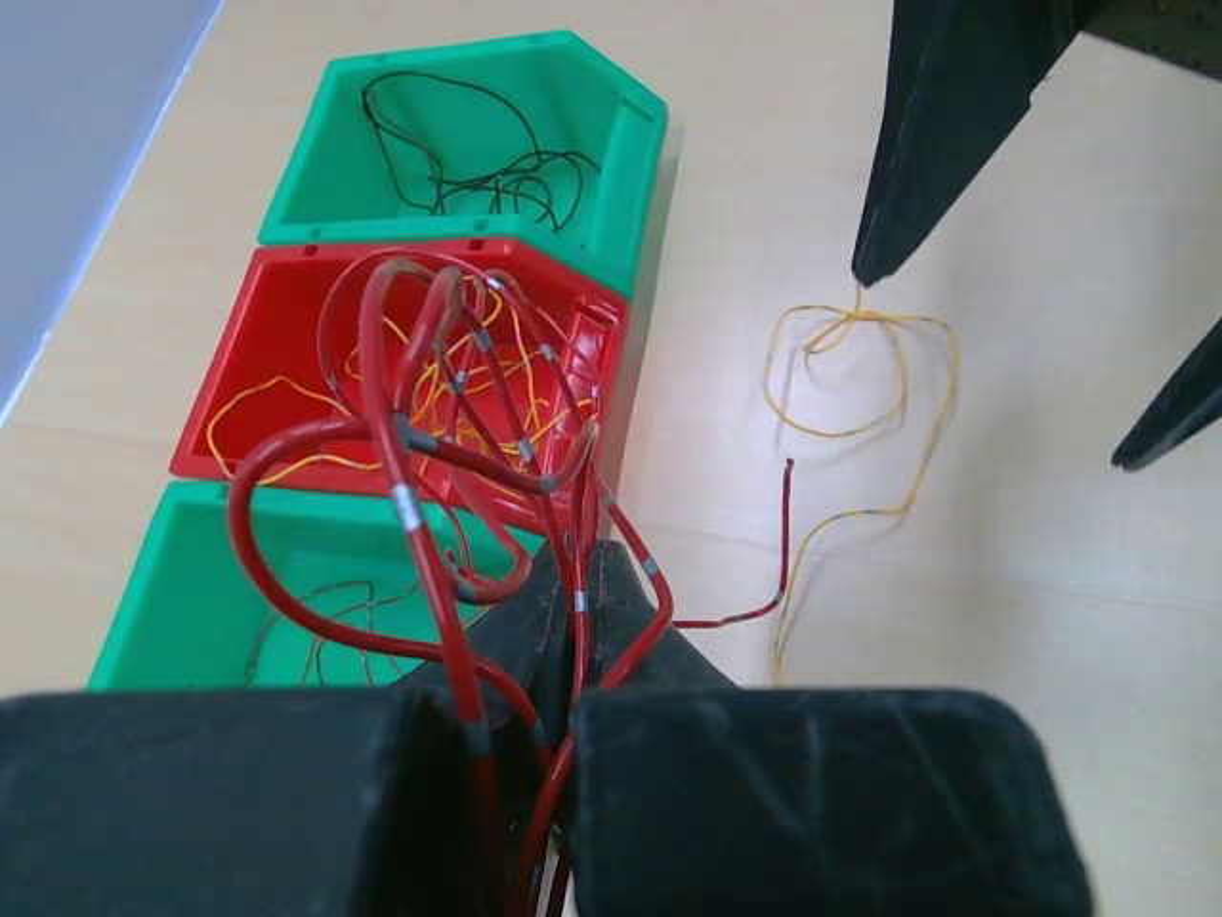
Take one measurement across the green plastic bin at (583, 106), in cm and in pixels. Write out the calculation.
Actual size ≈ 18.4 cm
Edge pixels: (307, 122), (656, 172)
Size in pixels = √((656 − 307)² + (172 − 122)²) = 353 px
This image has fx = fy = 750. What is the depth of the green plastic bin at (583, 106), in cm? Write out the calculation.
Depth = focal length × actual size / size in pixels = 750 × 18.4 / 353 = 39.1 cm
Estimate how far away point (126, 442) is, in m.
0.449
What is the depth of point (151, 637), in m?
0.311
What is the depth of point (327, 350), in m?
0.381
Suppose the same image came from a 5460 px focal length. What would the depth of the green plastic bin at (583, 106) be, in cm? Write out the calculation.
Depth = focal length × actual size / size in pixels = 5460 × 18.4 / 353 = 284.6 cm
